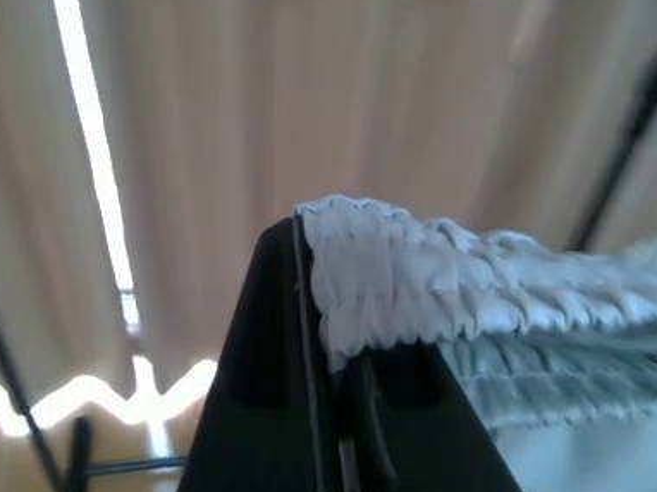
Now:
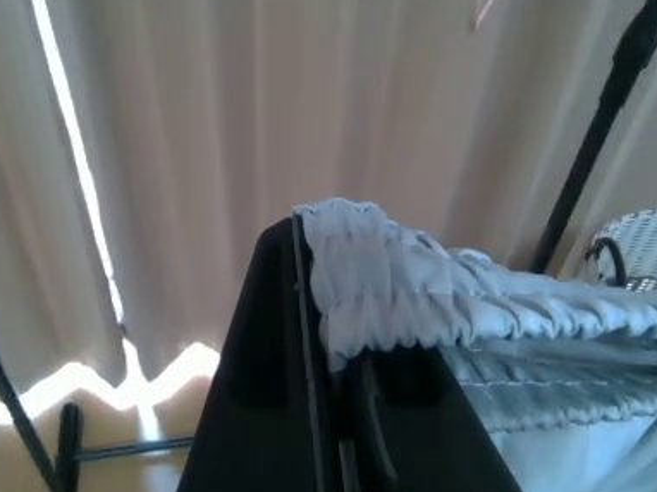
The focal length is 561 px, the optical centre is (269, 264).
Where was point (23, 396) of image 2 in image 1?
[34, 409]
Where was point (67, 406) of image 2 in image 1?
[78, 420]
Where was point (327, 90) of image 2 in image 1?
[347, 112]
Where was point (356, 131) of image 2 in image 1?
[374, 153]
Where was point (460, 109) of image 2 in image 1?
[477, 132]
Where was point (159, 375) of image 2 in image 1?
[170, 389]
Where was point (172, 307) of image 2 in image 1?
[185, 322]
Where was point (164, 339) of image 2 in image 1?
[176, 352]
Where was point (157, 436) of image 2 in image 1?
[166, 452]
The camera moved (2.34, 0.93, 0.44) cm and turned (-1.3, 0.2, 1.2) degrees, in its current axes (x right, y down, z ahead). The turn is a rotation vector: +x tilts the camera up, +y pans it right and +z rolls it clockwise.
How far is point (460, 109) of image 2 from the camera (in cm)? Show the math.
Match in image 1: (477, 132)
Lens distortion: small
With the camera's turn undone = (477, 132) rotated by (1.3, -0.2, -1.2) degrees = (473, 114)
Shift in x = 473 - 460 = 13 px
Pixels from centre = 473 - 269 = 204 px
Depth = (focal length × move right - pixels from centre × move ahead) / shift = (561 × 2.34 - 204 × 0.44) / 13 = (1312.74 - 89.76) / 13 = 1222.98 / 13 = 94.1 cm
